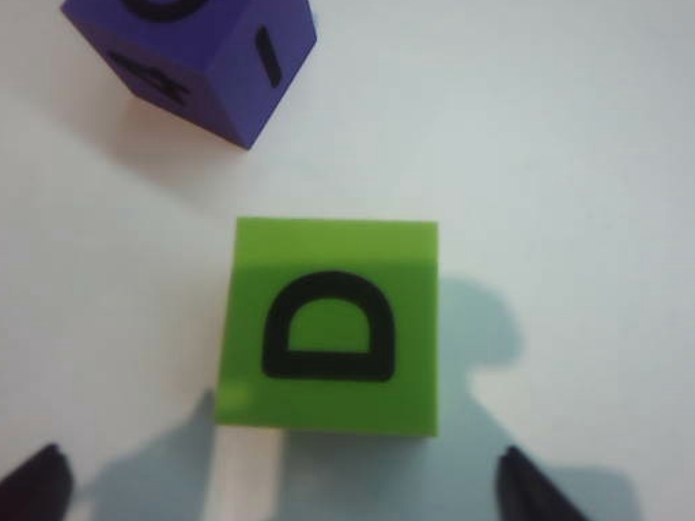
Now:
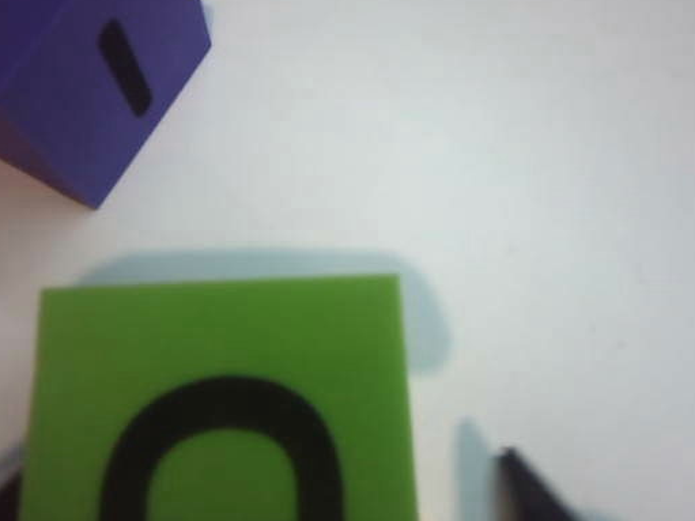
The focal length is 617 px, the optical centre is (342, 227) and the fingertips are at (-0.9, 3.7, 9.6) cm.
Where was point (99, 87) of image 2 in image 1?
[254, 68]
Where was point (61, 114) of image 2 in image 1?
[235, 84]
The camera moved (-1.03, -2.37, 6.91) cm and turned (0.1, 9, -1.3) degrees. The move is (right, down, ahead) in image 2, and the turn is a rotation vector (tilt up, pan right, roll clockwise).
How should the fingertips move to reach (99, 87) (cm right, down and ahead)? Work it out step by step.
Match in image 1: (254, 68)
Lens distortion: small
Without the rotation = (254, 68) rotated by (-0.1, -9, 1.3) degrees = (156, 60)
Disparity in x = 156 - 99 = 57 px
Pixels from centre = 156 - 342 = -186 px
Depth = (focal length × move right - pixels from centre × move ahead) / disparity = (617 × (-1.03) - (-186) × 6.91) / 57 = (-635.51 - (-1285.26)) / 57 = 649.75 / 57 = 11.4 cm
Right of the camera = (x - centre x) × depth / focal length = (99 - 342) × 11.4 / 617 = -4.5 cm
Down from the camera = (y - centre y) × depth / focal length = (87 - 227) × 11.4 / 617 = -2.6 cm
From the fingertips = (right, down, depth) - fingertips = (-4.5, -2.6, 11.4) - (-0.9, 3.7, 9.6) = (-3.6, -6.3, 1.8) cm
Would the fingertips close on that exact spot? no
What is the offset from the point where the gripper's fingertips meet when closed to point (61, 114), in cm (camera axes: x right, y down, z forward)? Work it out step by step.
Match in image 1: (235, 84)
Lens distortion: small
Without the rotation = (235, 84) rotated by (-0.1, -9, 1.3) degrees = (135, 76)
Disparity in x = 135 - 61 = 74 px
Pixels from centre = 135 - 342 = -207 px
Depth = (focal length × move right - pixels from centre × move ahead) / disparity = (617 × (-1.03) - (-207) × 6.91) / 74 = (-635.51 - (-1430.37)) / 74 = 794.86 / 74 = 10.7 cm
Right of the camera = (x - centre x) × depth / focal length = (61 - 342) × 10.7 / 617 = -4.9 cm
Down from the camera = (y - centre y) × depth / focal length = (114 - 227) × 10.7 / 617 = -2.0 cm
From the fingertips = (right, down, depth) - fingertips = (-4.9, -2.0, 10.7) - (-0.9, 3.7, 9.6) = (-4.0, -5.7, 1.1) cm
Would the fingertips close on that exact spot? no
